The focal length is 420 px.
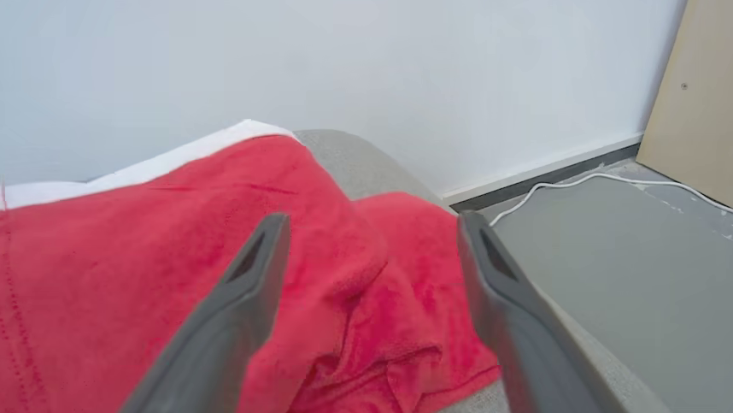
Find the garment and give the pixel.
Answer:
[123,283]

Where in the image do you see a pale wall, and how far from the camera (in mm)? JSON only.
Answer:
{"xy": [268, 1], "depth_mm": 499}

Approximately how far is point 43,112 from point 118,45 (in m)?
0.113

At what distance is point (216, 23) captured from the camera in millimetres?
492

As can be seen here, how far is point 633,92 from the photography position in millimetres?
863

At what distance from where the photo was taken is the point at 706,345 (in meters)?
0.528

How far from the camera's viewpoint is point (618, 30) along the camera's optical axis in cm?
75.2

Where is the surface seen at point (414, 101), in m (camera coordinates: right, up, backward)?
(0.076, 0.167, -0.658)

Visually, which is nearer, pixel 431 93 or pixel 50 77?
pixel 50 77

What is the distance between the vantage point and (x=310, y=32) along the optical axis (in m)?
0.539

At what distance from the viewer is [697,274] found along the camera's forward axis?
625 mm

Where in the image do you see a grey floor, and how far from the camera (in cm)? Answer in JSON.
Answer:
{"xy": [695, 318], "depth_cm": 56.3}

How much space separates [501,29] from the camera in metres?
0.649

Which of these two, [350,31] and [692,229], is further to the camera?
[692,229]

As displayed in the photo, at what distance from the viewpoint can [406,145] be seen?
0.698 metres

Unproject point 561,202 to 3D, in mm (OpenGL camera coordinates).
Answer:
(388, 8, -818)

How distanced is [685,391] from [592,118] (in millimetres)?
556

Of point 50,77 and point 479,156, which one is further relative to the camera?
point 479,156

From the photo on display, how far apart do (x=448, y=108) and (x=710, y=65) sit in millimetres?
551

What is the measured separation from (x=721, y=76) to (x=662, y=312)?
506 millimetres
